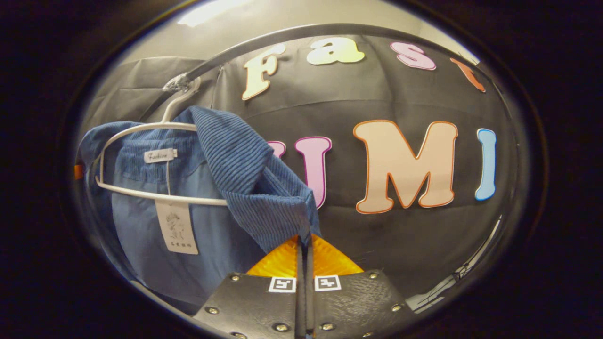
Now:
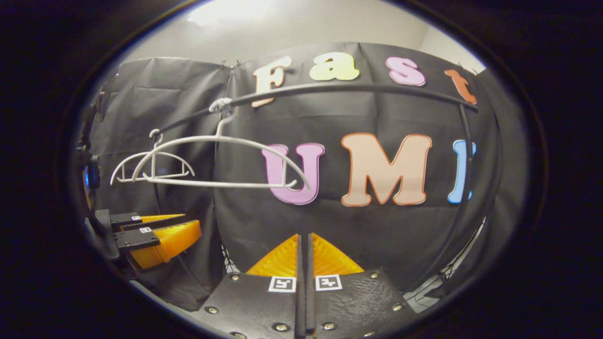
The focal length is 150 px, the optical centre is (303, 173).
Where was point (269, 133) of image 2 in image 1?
[262, 129]
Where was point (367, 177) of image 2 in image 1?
[388, 175]
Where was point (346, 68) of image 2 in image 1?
[349, 51]
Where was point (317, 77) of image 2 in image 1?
[316, 62]
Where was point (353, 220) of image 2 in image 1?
[371, 230]
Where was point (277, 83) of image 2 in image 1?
[269, 71]
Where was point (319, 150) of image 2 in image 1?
[325, 145]
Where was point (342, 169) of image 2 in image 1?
[356, 166]
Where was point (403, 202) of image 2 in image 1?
[430, 204]
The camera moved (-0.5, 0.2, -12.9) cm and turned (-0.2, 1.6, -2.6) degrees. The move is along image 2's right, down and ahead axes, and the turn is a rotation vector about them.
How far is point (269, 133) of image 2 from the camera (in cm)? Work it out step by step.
Same point in image 1: (262, 129)
Lens distortion: too large to triangulate
Estimated depth ≈ 66.2 cm
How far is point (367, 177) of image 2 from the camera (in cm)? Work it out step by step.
Same point in image 1: (388, 175)
Lens distortion: too large to triangulate
Estimated depth ≈ 51.1 cm
